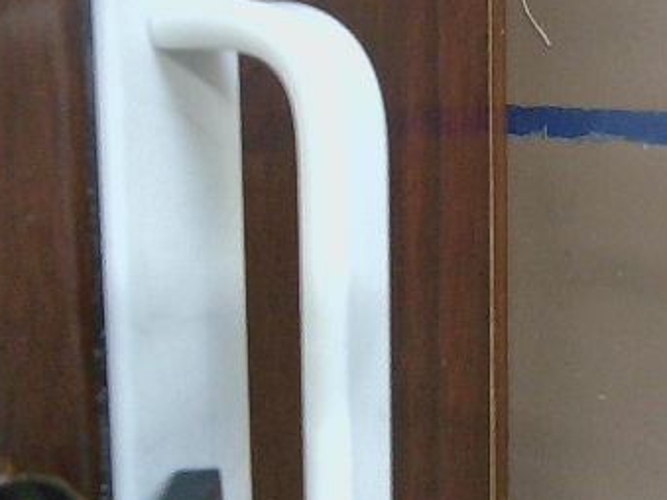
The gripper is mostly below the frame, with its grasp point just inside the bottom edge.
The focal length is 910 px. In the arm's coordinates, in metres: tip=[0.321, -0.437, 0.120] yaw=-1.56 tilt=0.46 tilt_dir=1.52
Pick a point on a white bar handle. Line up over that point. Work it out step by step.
White bar handle: at (172, 20)
Spot straight below the gripper: (496, 485)
Error right in the picture ≈ -0.028 m
Error up in the picture ≈ 0.079 m
Picture right, in the arm's axes = (cos(yaw), sin(yaw)) = (cos(-1.56), sin(-1.56)) = (0.011, -1.000)
Picture up, in the arm's axes = (-sin(yaw), cos(yaw)) = (1.000, 0.011)
Move = error right × picture right + error up × picture up = -0.028 × (0.011, -1.000) + 0.079 × (1.000, 0.011) = (0.079, 0.029) m
Goal = tip + move = (0.321, -0.437) + (0.079, 0.029) = (0.400, -0.408) m
Length of the move = √(0.079² + 0.029²) = 0.084 m
Lined up before moving (within 0.02 m)? 0.084 ≥ 0.02, so no
